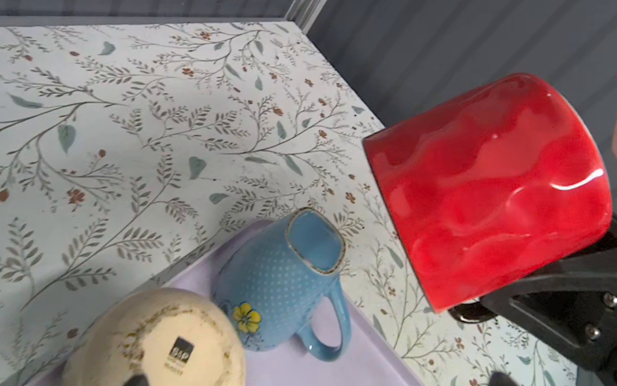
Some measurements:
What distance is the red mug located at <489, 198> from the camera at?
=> 16.2 centimetres
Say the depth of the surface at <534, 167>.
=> 15.9 centimetres
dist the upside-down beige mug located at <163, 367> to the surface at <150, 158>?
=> 23.2 centimetres
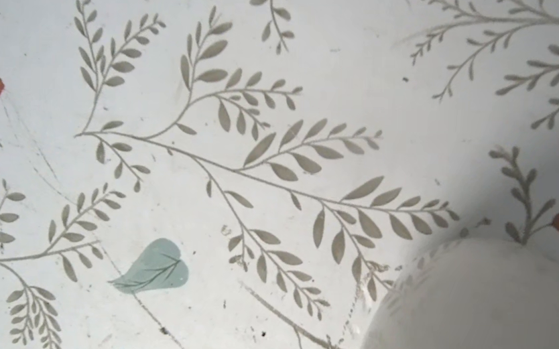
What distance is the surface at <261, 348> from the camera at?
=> 16.4 centimetres
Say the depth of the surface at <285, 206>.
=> 16.2 centimetres
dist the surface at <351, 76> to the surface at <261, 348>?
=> 9.7 centimetres
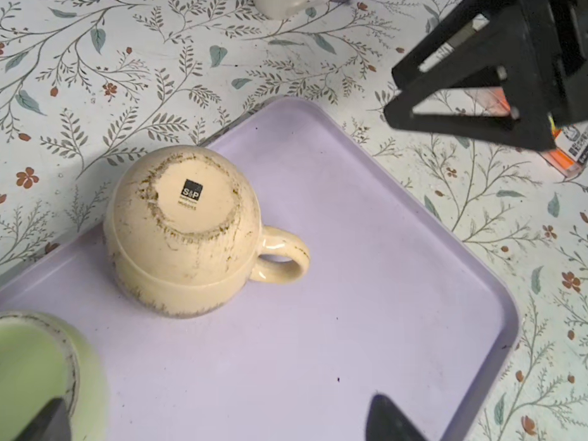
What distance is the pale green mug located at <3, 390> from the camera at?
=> 15.8 centimetres
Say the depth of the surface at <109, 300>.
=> 28.0 centimetres
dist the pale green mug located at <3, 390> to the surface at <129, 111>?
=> 25.0 centimetres
